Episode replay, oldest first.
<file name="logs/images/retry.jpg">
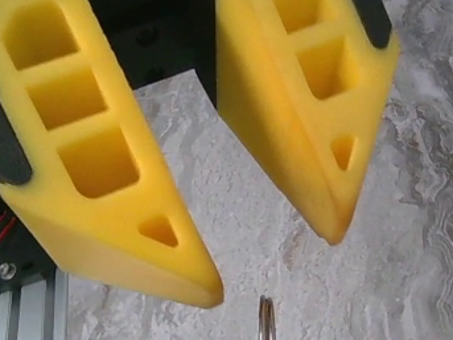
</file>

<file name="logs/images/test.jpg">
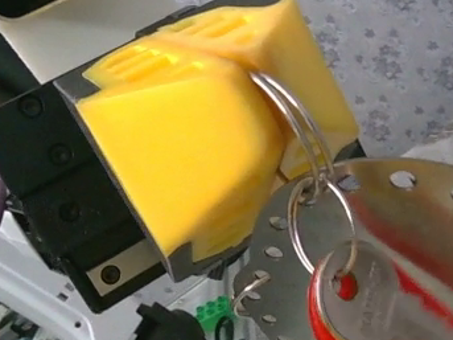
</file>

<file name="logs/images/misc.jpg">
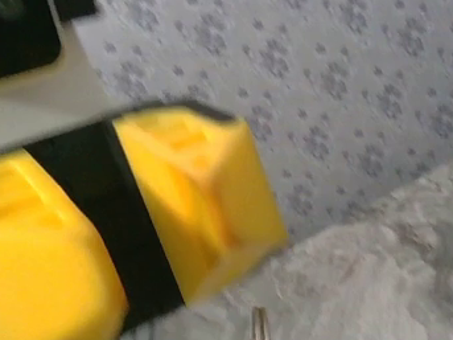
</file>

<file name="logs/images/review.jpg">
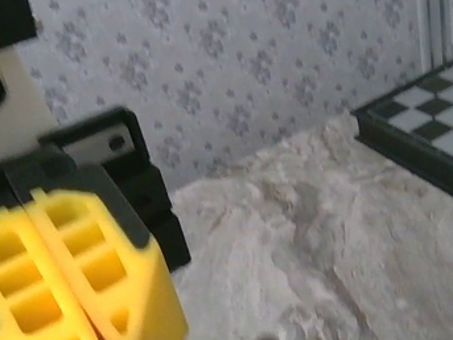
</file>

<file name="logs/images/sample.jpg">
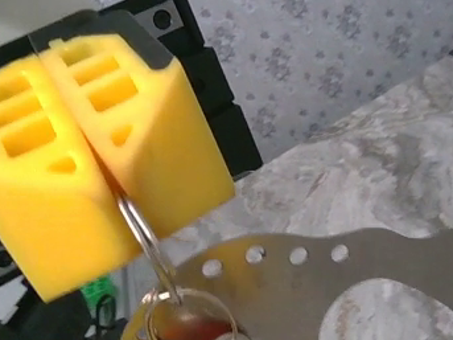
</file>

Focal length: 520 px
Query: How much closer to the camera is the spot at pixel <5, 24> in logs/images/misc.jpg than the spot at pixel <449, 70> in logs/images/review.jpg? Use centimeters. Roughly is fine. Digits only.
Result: 56
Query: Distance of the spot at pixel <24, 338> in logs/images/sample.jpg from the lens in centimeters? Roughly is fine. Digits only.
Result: 43
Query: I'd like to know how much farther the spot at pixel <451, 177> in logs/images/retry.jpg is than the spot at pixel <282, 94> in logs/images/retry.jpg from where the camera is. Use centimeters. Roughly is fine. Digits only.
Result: 25
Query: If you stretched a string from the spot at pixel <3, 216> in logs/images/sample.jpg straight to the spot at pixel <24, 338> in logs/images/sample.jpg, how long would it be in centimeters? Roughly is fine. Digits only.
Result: 37
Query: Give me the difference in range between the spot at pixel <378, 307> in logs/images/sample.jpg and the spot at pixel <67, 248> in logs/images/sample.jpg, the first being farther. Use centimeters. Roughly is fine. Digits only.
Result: 34
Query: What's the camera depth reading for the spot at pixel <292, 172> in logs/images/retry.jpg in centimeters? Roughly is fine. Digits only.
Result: 11
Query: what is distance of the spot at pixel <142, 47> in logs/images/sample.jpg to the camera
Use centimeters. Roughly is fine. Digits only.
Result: 12
